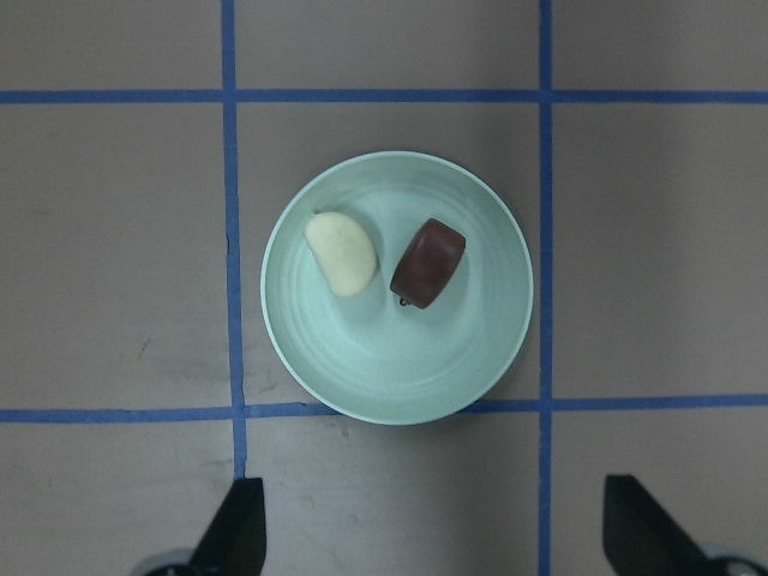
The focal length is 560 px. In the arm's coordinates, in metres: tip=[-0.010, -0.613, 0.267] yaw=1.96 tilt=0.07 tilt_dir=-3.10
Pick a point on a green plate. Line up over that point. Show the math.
Green plate: pixel (385, 363)
Spot straight below the gripper: (395, 349)
Error right in the image ≈ -0.008 m
Error up in the image ≈ -0.011 m
Image right, in the arm's axes = (cos(yaw), sin(yaw)) = (cos(1.96), sin(1.96)) = (-0.379, 0.925)
Image up, in the arm's axes = (-sin(yaw), cos(yaw)) = (-0.925, -0.379)
Move = error right · image right + error up · image up = -0.008 · (-0.379, 0.925) + (-0.011) · (-0.925, -0.379) = (0.013, -0.003) m
Target = tip + move = (-0.010, -0.613) + (0.013, -0.003) = (0.003, -0.616) m
Distance to move = √(0.013² + (-0.003)²) = 0.013 m
Lined up to begin with (within 0.02 m)? 0.013 < 0.02, so yes
